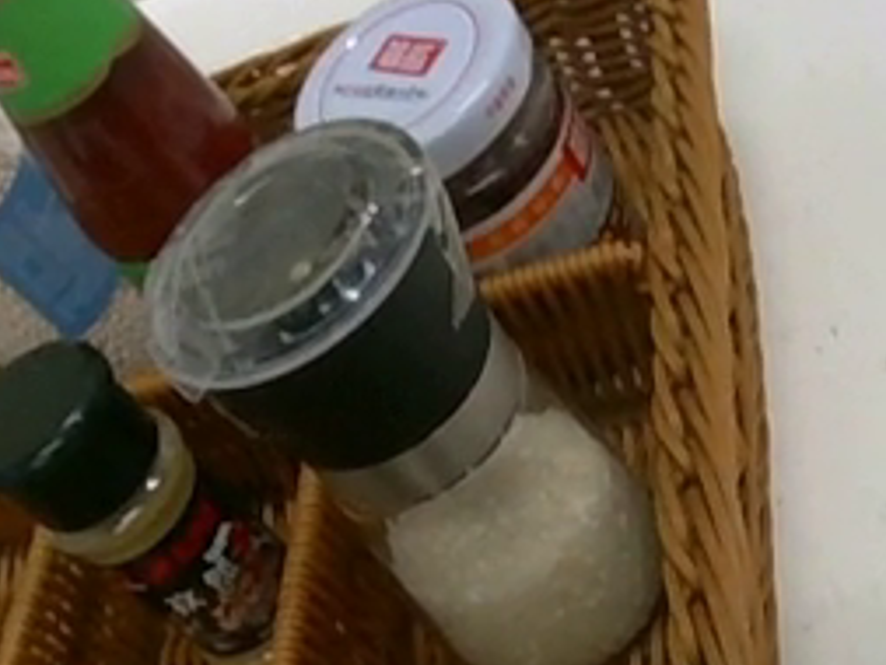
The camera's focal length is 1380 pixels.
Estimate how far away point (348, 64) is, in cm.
34.2
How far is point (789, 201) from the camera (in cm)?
39.6
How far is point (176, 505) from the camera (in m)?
0.324
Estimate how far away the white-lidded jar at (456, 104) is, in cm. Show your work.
True size: about 8.1 cm
Edges: (353, 21), (604, 223)
Size in the image = sqrt((604 - 353)^2 + (223 - 21)^2) = 322 px
Depth = focal length * true size / size in the image = 1380 * 8.1 / 322 = 34.7 cm
